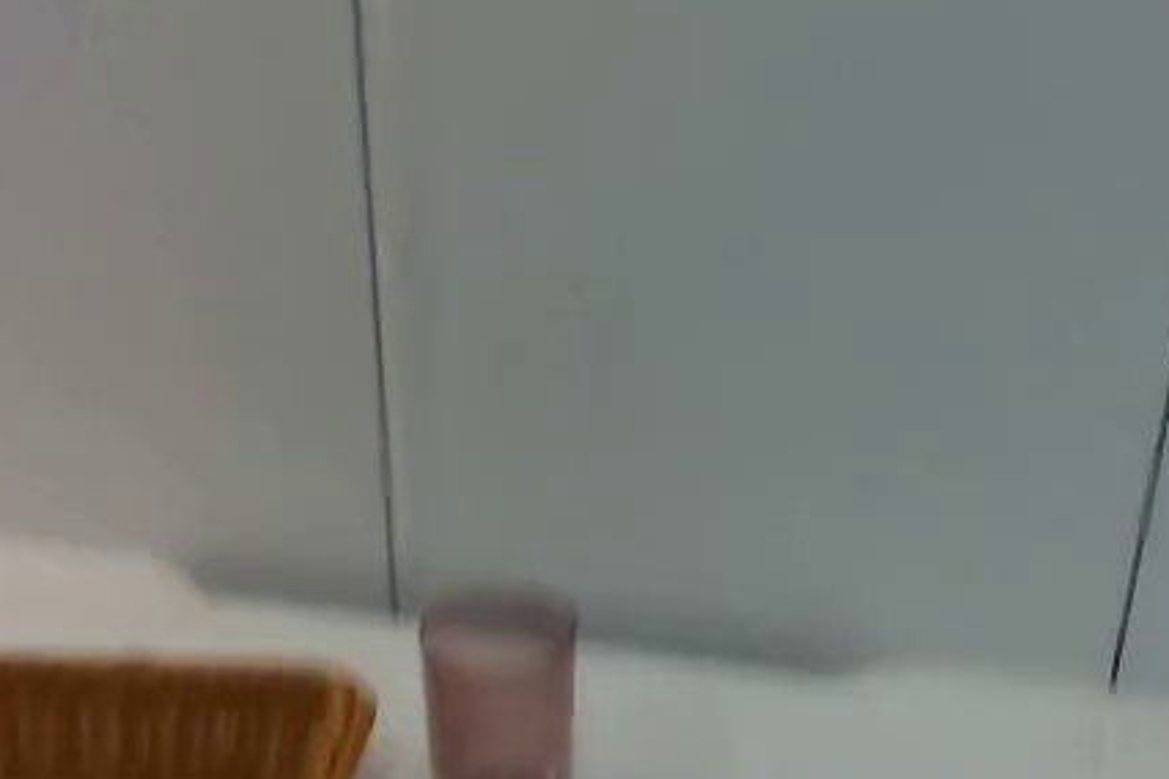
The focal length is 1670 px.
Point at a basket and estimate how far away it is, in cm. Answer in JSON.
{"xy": [212, 769], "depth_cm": 74.8}
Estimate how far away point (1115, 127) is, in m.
0.748
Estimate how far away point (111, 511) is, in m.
0.947
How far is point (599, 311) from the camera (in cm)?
83.6
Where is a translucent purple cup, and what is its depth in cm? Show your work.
Pixel: (500, 645)
Opposite edges: (429, 703), (572, 703)
Span in pixels = 572 − 429 = 143 px
Real span ≈ 6.1 cm
Depth = focal length × real span ÷ span in pixels = 1670 × 6.1 ÷ 143 = 71.2 cm
